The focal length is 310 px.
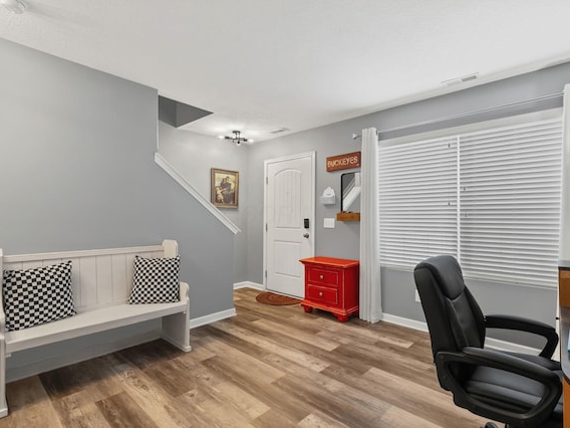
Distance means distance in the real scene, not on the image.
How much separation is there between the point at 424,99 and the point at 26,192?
394cm

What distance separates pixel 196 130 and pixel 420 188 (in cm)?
331

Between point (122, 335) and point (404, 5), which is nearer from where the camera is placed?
point (404, 5)

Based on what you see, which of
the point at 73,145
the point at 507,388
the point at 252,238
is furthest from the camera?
the point at 252,238

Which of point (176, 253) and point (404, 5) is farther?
point (176, 253)

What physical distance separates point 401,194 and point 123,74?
3.18 m

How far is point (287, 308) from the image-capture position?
14.0 ft

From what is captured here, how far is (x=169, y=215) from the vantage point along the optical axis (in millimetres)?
3342

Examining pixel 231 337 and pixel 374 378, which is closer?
pixel 374 378

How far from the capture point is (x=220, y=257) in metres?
3.80

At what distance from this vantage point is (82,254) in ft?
8.93

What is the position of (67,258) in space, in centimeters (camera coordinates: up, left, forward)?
(-38, 185, 264)

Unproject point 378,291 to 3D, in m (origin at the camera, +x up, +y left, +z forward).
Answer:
(-0.94, -1.14, 3.75)

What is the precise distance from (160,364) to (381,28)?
3.20 meters

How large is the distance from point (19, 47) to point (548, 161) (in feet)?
14.7

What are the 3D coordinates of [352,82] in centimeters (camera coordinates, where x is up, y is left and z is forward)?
(131, -68, 308)

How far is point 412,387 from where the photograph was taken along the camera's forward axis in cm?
231

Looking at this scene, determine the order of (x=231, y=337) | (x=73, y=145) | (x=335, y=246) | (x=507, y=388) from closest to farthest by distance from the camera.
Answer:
(x=507, y=388) < (x=73, y=145) < (x=231, y=337) < (x=335, y=246)

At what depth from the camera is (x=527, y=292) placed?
9.17 ft

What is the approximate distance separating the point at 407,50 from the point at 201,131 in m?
3.26

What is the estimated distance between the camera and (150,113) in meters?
3.21

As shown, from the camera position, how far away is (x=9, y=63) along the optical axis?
7.99 feet

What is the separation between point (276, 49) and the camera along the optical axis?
250cm
